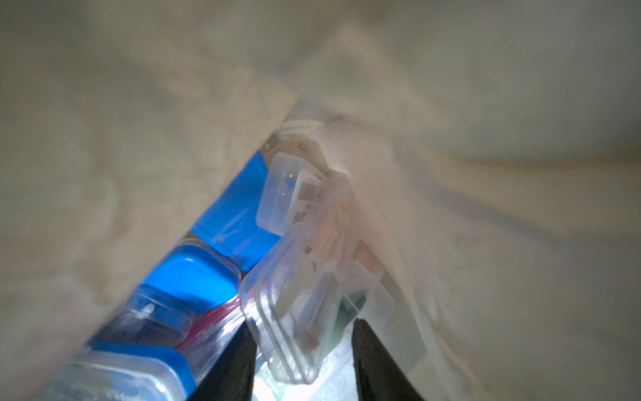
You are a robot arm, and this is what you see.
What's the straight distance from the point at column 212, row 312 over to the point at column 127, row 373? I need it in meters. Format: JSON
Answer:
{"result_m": 0.049}
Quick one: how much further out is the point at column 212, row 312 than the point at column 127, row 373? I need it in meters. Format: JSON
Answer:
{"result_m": 0.038}
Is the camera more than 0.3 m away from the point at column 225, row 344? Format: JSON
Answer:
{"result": false}
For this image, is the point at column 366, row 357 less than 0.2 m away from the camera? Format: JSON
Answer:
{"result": true}
